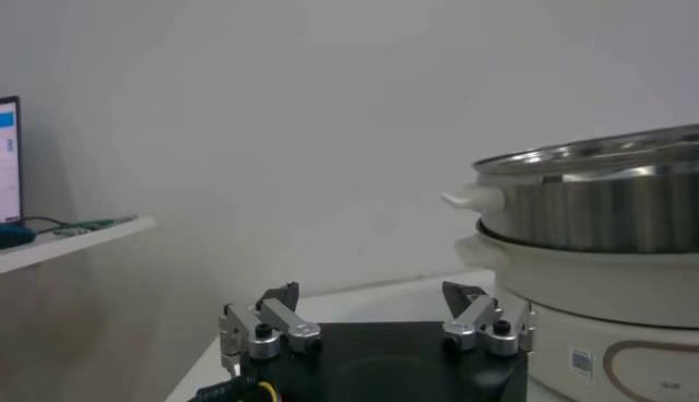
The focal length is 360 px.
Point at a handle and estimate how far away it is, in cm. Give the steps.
Pixel: (482, 199)
Edge pixels: (449, 193), (503, 203)
Apparent size = sqrt((503 - 449)^2 + (203 - 193)^2) = 55 px
Physical size ≈ 5.7 cm
Depth = focal length * physical size / apparent size = 360 * 5.7 / 55 = 37.3 cm
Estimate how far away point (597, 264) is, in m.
0.273
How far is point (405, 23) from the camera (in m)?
0.635
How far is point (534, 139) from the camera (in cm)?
65.9
